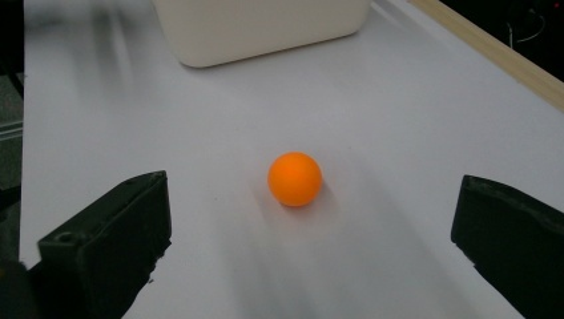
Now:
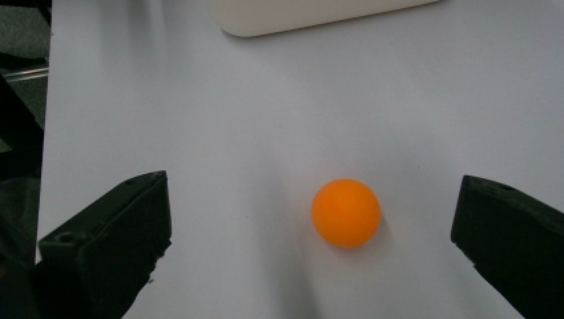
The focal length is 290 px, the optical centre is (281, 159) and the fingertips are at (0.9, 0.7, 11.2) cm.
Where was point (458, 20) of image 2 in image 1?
[367, 48]
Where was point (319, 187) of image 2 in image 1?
[272, 161]
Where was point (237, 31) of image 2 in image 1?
[194, 62]
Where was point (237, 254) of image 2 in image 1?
[211, 228]
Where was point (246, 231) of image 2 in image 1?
[216, 209]
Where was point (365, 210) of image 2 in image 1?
[308, 169]
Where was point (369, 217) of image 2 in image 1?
[312, 174]
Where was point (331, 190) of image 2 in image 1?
[282, 160]
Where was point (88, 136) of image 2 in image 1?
[66, 152]
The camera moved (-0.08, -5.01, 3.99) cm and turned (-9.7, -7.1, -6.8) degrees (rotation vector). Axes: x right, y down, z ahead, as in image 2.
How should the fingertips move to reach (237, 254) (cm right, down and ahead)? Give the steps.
Match in image 1: (211, 228)
Lens distortion: small
Without the rotation = (211, 228) rotated by (9.7, 7.1, 6.8) degrees = (245, 171)
Parallax in y = 171 - 254 = -83 px
Pixels from centre = 171 - 159 = 12 px
Depth = (focal length * move down - pixels from centre * move ahead) / parallax = (290 * (-5.01) - 12 * 3.99) / (-83) = (-1452.9 - 47.88) / (-83) = -1500.78 / (-83) = 18.1 cm
Right of the camera = (x - centre x) * depth / focal length = (237 - 281) * 18.1 / 290 = -2.7 cm
Down from the camera = (y - centre y) * depth / focal length = (254 - 159) * 18.1 / 290 = 5.9 cm
Offset = (right, down, depth) - fingertips = (-2.7, 5.9, 18.1) - (0.9, 0.7, 11.2) = (-3.6, 5.2, 6.9) cm
If I closed now, would that point be between the fingertips? no
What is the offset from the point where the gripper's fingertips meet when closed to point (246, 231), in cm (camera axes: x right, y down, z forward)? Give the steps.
Match in image 1: (216, 209)
Lens distortion: small
Without the rotation = (216, 209) rotated by (9.7, 7.1, 6.8) degrees = (251, 153)
Parallax in y = 153 - 231 = -78 px
Pixels from centre = 153 - 159 = -6 px
Depth = (focal length * move down - pixels from centre * move ahead) / parallax = (290 * (-5.01) - (-6) * 3.99) / (-78) = (-1452.9 - (-23.94)) / (-78) = -1428.96 / (-78) = 18.3 cm
Right of the camera = (x - centre x) * depth / focal length = (246 - 281) * 18.3 / 290 = -2.2 cm
Down from the camera = (y - centre y) * depth / focal length = (231 - 159) * 18.3 / 290 = 4.5 cm
Offset = (right, down, depth) - fingertips = (-2.2, 4.5, 18.3) - (0.9, 0.7, 11.2) = (-3.1, 3.8, 7.1) cm
If I closed now, would that point be between the fingertips? no
